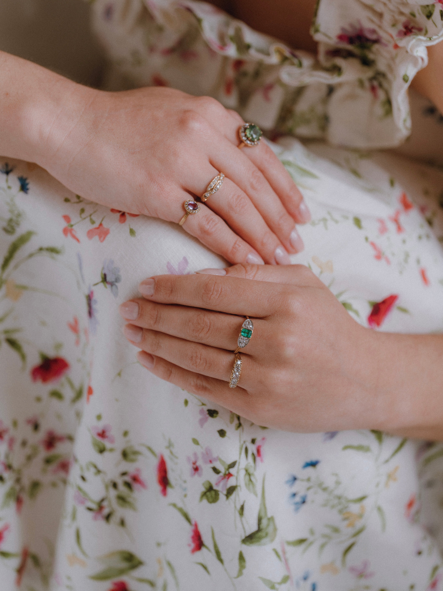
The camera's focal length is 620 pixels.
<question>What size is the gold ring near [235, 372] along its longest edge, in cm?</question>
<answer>2.0 cm</answer>
